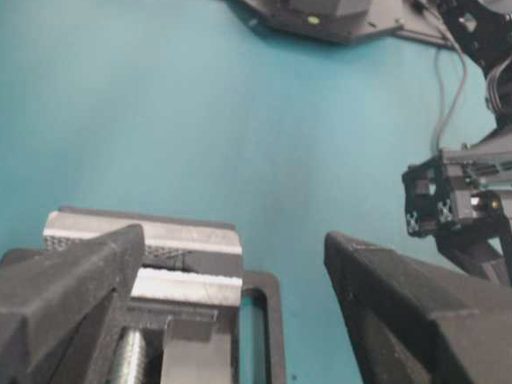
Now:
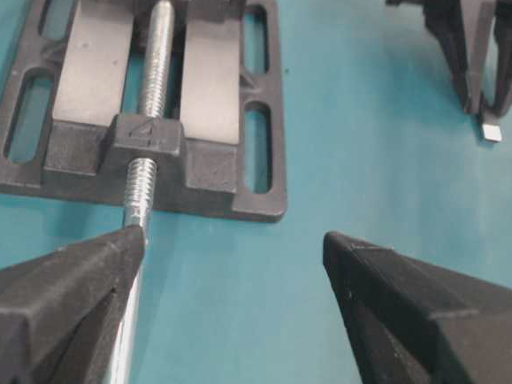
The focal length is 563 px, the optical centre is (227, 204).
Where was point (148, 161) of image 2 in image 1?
out of view
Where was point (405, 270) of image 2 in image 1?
on the gripper
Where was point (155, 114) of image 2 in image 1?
out of view
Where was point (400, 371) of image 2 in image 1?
on the gripper
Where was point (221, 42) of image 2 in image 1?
[207, 370]
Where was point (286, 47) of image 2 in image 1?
[292, 340]
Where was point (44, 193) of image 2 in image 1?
out of view
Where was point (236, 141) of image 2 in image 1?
out of view
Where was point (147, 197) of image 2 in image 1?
out of view
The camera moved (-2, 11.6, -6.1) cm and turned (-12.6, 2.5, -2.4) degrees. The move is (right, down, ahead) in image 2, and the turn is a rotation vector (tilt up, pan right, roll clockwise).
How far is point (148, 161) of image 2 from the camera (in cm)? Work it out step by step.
Match in image 1: out of view, so can't triangulate
Estimated depth ≈ 26.4 cm
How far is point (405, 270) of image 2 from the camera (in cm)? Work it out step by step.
Match in image 1: it moves with the camera, so can't triangulate
Estimated depth ≈ 12.0 cm
